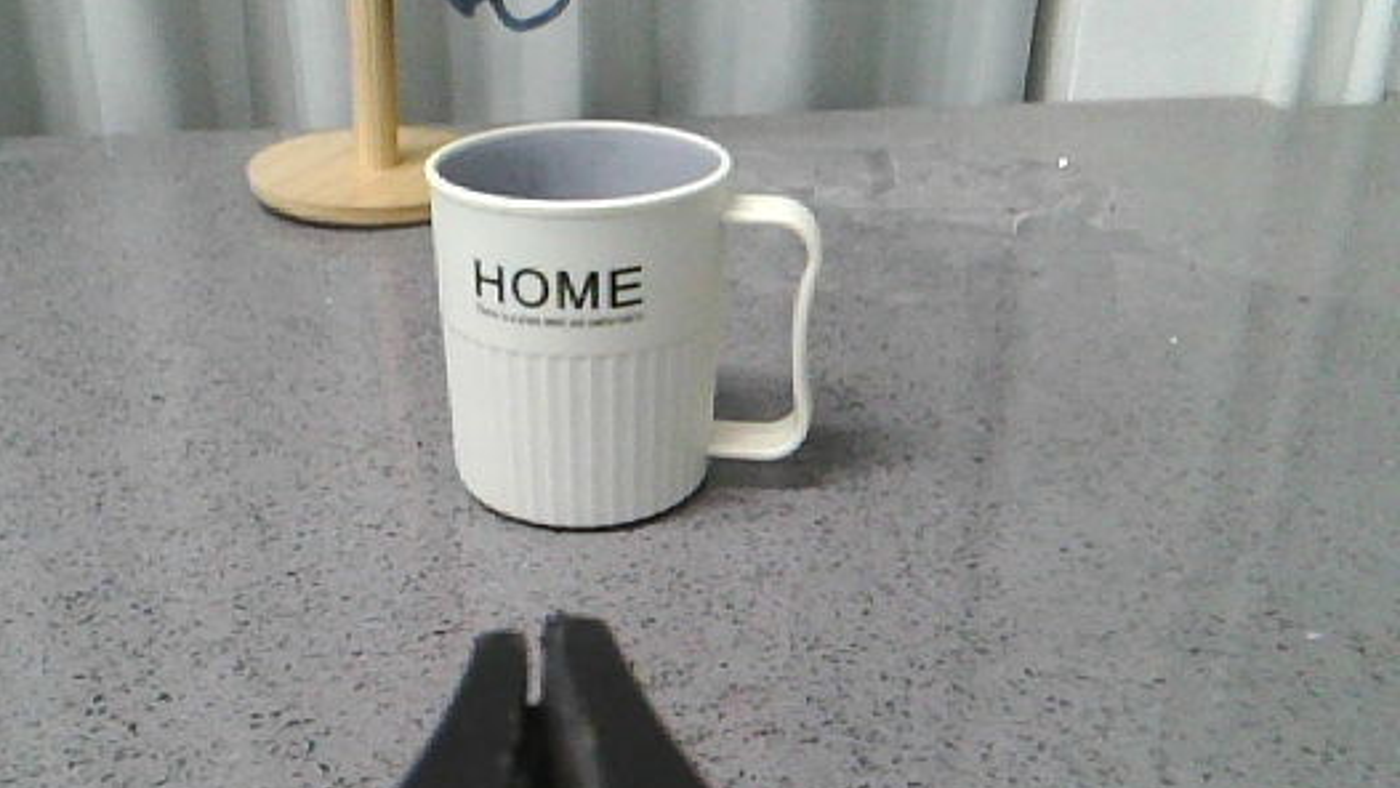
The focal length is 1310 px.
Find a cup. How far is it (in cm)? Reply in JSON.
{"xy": [581, 227], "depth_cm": 32.3}
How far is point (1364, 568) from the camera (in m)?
0.342
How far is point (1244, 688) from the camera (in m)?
0.301
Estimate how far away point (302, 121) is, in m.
0.792
